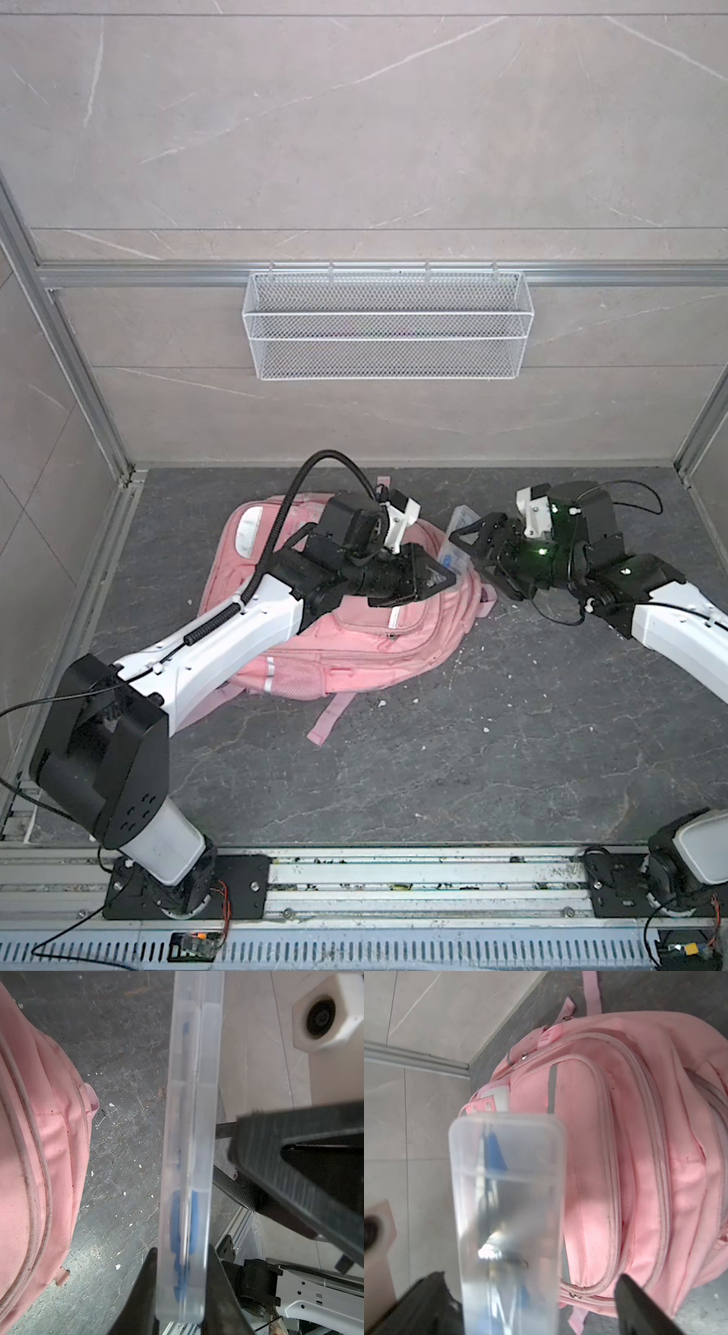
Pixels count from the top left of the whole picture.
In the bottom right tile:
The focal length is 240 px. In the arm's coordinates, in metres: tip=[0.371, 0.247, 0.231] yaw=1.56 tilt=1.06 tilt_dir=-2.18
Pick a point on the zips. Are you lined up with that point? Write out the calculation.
Zips: pixel (612, 1165)
Going straight down, the gripper lands at: (690, 1226)
Gap right in the picture ≈ -0.041 m
Gap up in the picture ≈ 0.044 m
Picture right, in the arm's axes = (cos(yaw), sin(yaw)) = (cos(1.56), sin(1.56)) = (0.011, 1.000)
Picture up, in the arm's axes = (-sin(yaw), cos(yaw)) = (-1.000, 0.011)
Move = gap right × picture right + gap up × picture up = -0.041 × (0.011, 1.000) + 0.044 × (-1.000, 0.011) = (-0.044, -0.041) m
Goal = tip + move = (0.371, 0.247) + (-0.044, -0.041) = (0.327, 0.206) m
Length of the move = √((-0.044)² + (-0.041)²) = 0.060 m
Lined up (within 0.02 m)? 0.060 ≥ 0.02, so no
